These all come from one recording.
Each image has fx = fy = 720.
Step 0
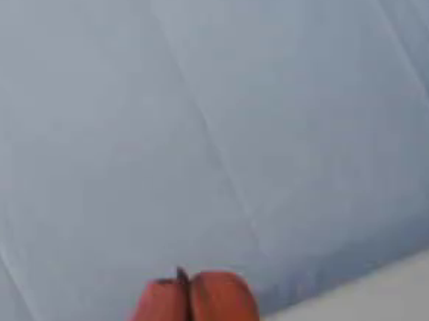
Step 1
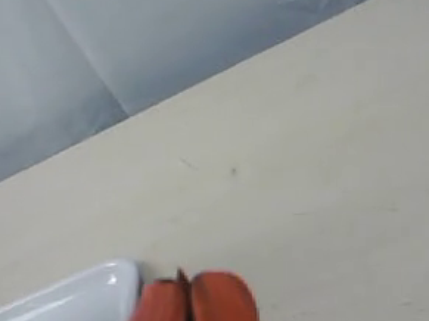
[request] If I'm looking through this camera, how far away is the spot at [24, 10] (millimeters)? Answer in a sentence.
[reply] The distance from the camera to the spot at [24, 10] is 717 millimeters.
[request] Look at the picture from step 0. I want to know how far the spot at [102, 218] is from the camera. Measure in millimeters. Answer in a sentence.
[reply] The camera is separated from the spot at [102, 218] by 737 millimeters.
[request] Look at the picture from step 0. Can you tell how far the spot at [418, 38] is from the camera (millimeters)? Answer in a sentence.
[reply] The distance from the camera to the spot at [418, 38] is 734 millimeters.
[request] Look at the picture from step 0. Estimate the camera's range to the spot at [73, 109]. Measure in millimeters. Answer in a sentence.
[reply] The distance between the lens and the spot at [73, 109] is 707 millimeters.
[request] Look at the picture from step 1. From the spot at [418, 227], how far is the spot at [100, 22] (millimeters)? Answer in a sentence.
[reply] The segment joining the spot at [418, 227] and the spot at [100, 22] has a length of 427 millimeters.
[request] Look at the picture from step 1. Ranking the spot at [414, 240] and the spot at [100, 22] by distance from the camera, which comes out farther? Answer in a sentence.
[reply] Out of the spot at [414, 240] and the spot at [100, 22], the one further from the camera is the spot at [100, 22].
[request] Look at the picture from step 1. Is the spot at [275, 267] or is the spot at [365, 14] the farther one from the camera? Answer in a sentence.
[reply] For the spot at [275, 267] versus the spot at [365, 14], the deeper object is the spot at [365, 14].
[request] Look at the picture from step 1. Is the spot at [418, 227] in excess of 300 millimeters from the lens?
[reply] yes
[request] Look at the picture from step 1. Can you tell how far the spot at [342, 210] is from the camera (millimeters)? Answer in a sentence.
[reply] Measured from the camera, the spot at [342, 210] is 460 millimeters away.
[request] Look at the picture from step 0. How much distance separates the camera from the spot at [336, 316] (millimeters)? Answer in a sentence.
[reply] The estimated depth of the spot at [336, 316] from the camera is 682 millimeters.
